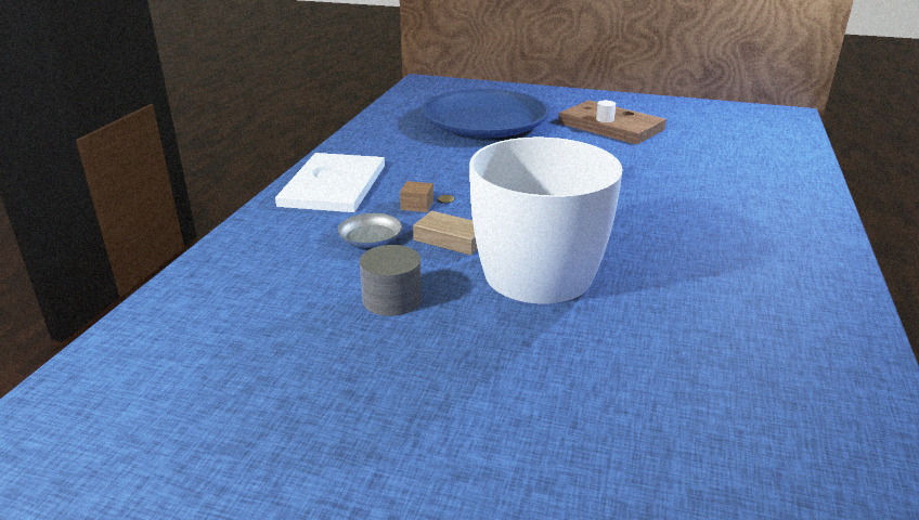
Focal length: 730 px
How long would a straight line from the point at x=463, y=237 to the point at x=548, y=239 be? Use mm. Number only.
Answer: 131
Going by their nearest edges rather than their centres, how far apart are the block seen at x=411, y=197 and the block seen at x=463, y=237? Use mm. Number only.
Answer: 32
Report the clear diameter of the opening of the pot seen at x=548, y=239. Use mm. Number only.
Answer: 122
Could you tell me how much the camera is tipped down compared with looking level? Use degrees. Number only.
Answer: 30
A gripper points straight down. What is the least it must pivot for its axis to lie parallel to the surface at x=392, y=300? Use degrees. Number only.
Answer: 0
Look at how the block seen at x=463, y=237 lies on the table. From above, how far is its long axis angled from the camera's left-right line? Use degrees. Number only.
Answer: 28
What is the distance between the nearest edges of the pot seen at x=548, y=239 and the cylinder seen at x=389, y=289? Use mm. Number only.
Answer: 53
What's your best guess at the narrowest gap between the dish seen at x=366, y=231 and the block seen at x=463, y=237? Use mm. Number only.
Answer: 12
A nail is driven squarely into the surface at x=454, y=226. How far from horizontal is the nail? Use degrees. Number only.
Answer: 90
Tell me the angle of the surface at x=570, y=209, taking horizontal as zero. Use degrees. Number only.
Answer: 89
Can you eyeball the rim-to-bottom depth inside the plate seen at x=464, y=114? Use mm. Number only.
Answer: 18
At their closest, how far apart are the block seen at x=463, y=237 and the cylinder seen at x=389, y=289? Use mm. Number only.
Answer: 73
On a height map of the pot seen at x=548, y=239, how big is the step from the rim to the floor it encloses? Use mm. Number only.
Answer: 104
